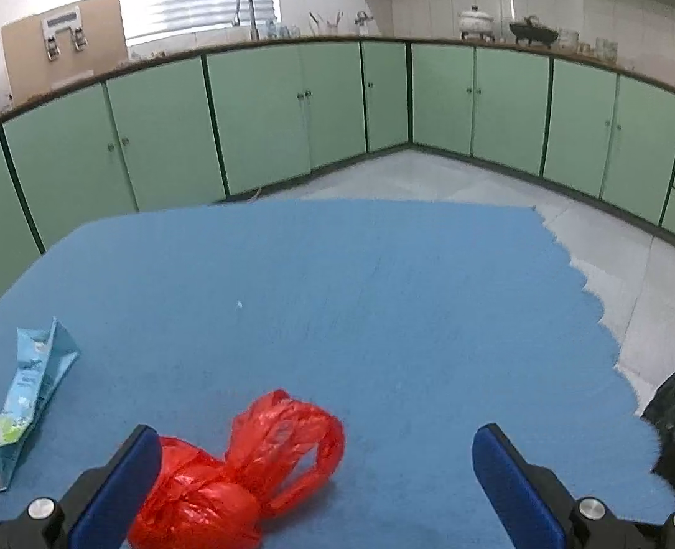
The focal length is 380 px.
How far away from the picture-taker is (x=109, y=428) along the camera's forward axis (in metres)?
0.17

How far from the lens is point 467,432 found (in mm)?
163

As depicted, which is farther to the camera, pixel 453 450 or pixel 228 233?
pixel 228 233

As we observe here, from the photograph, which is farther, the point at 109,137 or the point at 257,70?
the point at 257,70

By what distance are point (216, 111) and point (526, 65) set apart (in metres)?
1.52

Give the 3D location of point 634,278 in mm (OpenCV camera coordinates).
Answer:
(1106, -28, 1109)

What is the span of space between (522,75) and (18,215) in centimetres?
233.4

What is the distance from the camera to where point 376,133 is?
7.080ft

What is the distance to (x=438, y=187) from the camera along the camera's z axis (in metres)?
1.81

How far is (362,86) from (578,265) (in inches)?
56.70

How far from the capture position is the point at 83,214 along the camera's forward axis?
1237 mm

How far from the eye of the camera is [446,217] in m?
0.35

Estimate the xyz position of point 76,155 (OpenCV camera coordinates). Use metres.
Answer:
(-0.955, -0.479, 1.135)

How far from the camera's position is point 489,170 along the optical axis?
2.04 m

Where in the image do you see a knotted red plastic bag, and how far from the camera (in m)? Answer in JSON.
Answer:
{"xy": [230, 490], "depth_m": 0.112}

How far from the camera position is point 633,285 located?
1.08m

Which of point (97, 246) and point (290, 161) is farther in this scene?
point (290, 161)

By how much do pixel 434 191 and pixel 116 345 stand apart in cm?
171.5
